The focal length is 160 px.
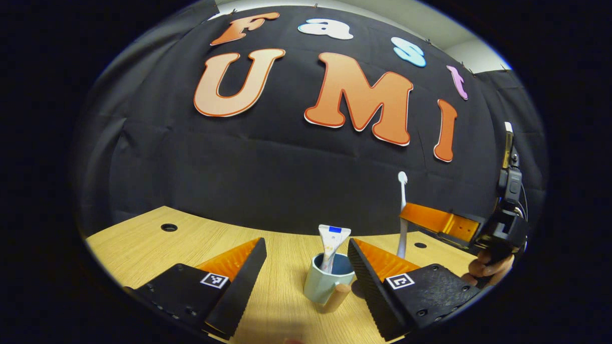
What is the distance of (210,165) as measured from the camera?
0.464 metres

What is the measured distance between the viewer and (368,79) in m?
0.454

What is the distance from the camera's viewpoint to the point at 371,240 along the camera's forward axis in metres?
0.519

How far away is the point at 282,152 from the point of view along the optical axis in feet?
1.562

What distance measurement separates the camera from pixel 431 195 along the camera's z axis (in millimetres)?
531

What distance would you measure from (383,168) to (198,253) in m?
0.639

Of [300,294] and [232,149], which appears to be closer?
[300,294]

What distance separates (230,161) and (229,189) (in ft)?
0.347

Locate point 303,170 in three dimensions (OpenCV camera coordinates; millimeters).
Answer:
(-7, -6, 490)

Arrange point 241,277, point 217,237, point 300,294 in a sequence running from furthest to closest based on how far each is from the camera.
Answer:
point 217,237 → point 300,294 → point 241,277

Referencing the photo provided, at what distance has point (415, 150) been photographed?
0.502 metres

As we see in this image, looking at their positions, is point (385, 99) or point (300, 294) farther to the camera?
point (385, 99)

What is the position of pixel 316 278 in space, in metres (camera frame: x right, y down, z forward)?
(0.019, 0.205, 0.216)

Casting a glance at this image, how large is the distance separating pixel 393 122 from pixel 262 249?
0.567 metres

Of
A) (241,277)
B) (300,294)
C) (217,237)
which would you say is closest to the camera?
(241,277)

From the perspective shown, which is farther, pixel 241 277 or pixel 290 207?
pixel 290 207

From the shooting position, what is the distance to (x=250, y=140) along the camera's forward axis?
46.2 cm

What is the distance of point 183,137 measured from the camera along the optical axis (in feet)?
1.441

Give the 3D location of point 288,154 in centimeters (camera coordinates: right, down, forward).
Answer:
(-5.2, -5.9, 47.9)

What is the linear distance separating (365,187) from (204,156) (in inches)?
21.98

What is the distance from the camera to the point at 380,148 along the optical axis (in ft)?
1.632

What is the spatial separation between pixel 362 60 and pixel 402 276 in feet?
2.294

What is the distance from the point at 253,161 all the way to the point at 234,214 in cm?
22.3
